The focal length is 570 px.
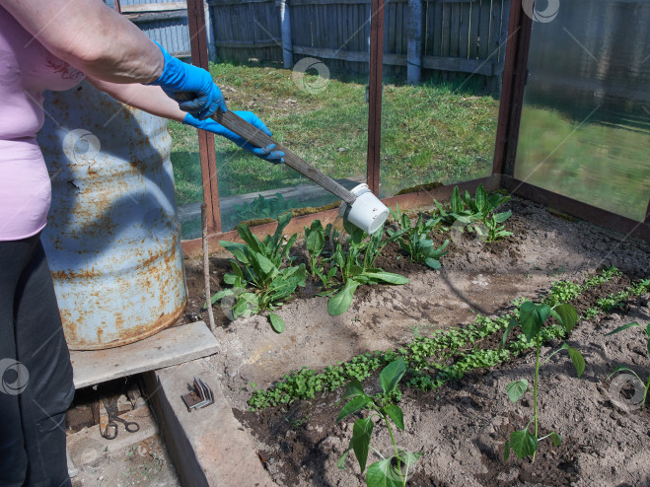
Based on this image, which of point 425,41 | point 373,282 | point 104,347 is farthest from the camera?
point 425,41

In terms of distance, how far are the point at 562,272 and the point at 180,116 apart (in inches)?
86.9

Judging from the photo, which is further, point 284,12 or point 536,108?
point 536,108

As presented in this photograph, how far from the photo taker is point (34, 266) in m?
1.36

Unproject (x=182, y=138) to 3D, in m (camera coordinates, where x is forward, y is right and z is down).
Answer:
(2.96, -0.75, -0.55)

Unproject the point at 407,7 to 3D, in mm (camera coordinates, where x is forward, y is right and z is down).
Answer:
(3435, 493, -1412)

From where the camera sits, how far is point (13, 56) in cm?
113

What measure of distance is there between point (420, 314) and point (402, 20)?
181cm

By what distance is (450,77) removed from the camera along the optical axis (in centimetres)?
374

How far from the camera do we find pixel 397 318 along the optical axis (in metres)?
2.70

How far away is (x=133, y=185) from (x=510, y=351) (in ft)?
5.41

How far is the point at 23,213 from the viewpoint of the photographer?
3.85 feet

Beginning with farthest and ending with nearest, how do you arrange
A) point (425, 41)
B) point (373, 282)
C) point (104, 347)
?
point (425, 41) > point (373, 282) > point (104, 347)

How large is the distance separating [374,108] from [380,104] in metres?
0.04

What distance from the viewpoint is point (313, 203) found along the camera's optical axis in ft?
11.8

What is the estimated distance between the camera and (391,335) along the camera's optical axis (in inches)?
101

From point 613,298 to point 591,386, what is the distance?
2.72 feet

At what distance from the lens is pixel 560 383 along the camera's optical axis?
2.11 metres

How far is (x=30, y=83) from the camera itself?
1.22m

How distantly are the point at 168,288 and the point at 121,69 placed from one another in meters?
1.25

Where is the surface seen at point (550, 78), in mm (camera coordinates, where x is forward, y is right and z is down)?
(3823, 1480, -1085)

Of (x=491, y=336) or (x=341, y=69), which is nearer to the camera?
(x=491, y=336)
